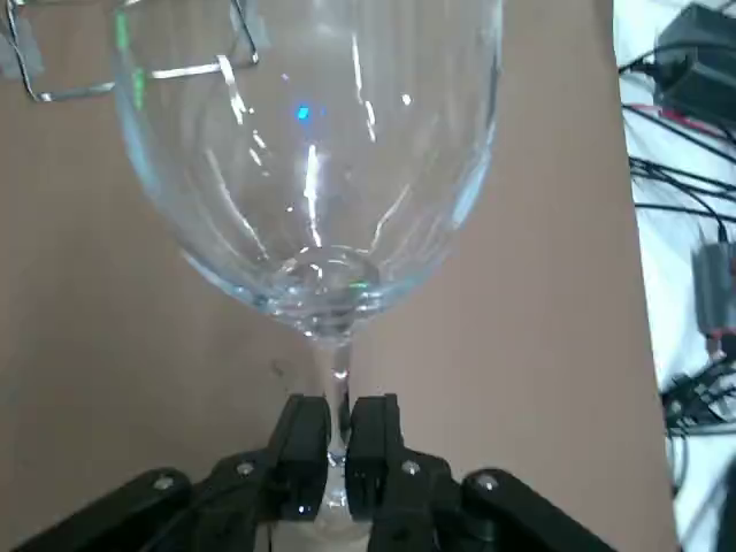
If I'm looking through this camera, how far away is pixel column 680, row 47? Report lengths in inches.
roughly 20.2 inches

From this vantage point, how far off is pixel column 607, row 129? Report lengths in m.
roughly 0.503 meters

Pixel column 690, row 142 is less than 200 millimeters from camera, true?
nope

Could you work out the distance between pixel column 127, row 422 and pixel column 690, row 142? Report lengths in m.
roughly 0.646 meters

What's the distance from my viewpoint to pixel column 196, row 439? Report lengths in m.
roughly 0.313 meters

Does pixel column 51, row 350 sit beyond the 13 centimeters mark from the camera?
yep

